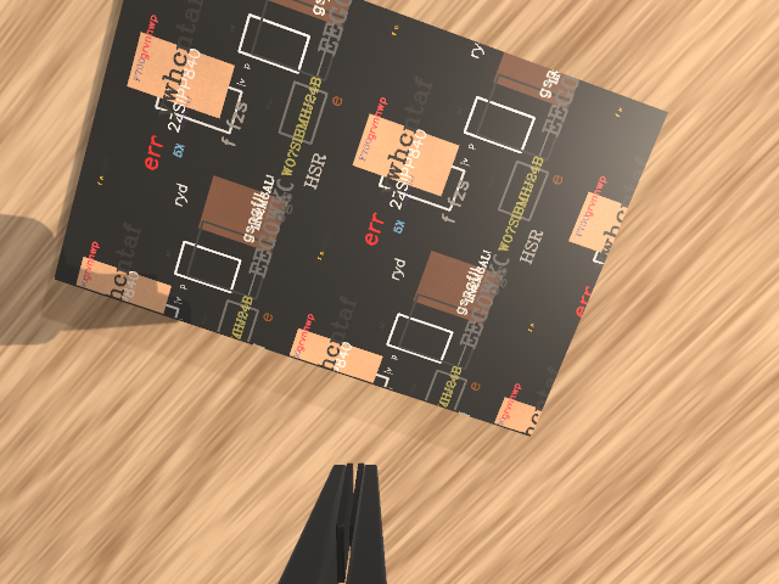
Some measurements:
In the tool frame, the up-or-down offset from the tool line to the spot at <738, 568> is 10.1 centimeters down.
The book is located 12.7 centimeters from the end effector's fingertips.
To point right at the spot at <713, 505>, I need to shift 13.3 centimeters to the right and 7.2 centimeters down.
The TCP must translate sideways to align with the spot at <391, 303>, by 0.5 centimeters to the right.
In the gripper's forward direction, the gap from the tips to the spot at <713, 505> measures 13.6 centimeters.
